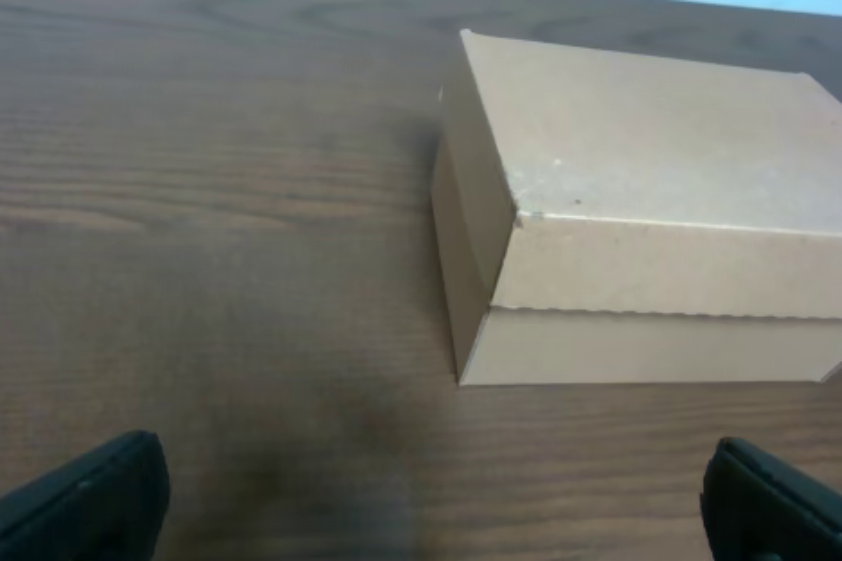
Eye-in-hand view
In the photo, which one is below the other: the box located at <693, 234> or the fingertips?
the fingertips
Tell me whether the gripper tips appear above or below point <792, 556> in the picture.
above
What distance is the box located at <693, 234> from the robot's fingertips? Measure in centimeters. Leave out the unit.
14.1
